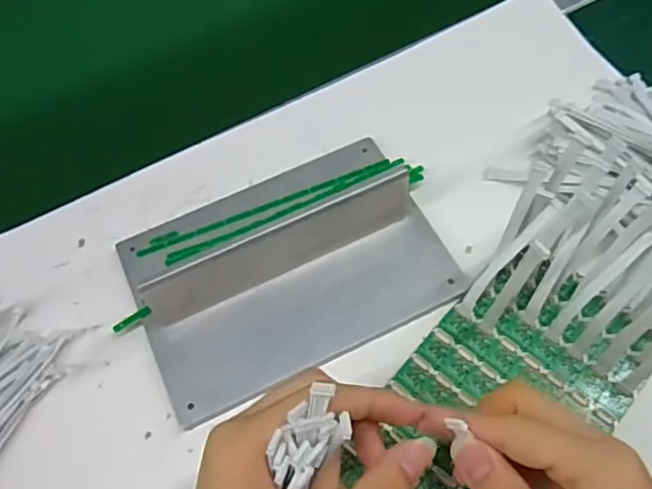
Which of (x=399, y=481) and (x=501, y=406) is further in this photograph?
(x=501, y=406)

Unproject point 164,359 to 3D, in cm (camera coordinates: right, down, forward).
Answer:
(-9.9, 7.1, 37.1)

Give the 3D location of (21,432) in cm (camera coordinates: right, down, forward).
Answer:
(-18.0, 11.1, 35.5)

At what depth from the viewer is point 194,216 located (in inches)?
16.70

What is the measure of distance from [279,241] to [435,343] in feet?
0.369

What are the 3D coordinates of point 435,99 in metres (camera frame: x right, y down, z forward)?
(0.087, -0.115, 0.479)

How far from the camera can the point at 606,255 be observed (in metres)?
0.345

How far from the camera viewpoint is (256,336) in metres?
0.377

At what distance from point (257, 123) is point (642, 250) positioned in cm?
28.1

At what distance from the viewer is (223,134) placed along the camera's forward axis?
0.463 metres

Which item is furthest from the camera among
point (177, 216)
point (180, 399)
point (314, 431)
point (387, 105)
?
point (387, 105)

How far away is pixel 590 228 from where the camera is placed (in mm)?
347

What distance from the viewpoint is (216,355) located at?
370 millimetres

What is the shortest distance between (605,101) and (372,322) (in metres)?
0.242

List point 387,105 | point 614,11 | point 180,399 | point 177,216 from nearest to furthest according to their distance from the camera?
1. point 180,399
2. point 177,216
3. point 387,105
4. point 614,11

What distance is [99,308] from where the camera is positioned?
40.2 cm

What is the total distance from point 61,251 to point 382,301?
225 millimetres

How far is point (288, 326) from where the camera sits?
14.98 inches

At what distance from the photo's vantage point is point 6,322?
1.274 ft

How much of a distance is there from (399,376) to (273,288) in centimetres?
9.9

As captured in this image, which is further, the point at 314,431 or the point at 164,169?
the point at 164,169

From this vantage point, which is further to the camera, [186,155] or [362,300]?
[186,155]
